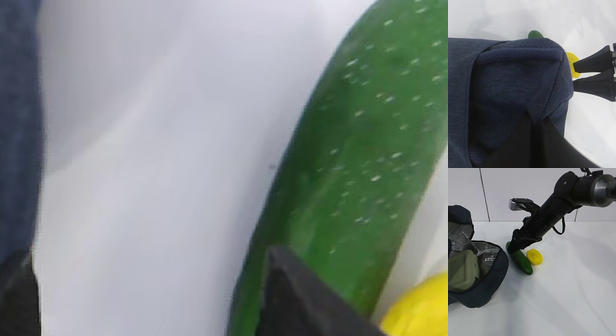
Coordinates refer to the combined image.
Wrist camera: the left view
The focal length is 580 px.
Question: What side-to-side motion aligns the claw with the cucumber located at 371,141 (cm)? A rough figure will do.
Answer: right 7 centimeters

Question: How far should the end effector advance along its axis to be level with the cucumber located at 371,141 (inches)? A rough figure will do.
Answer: ~2 inches

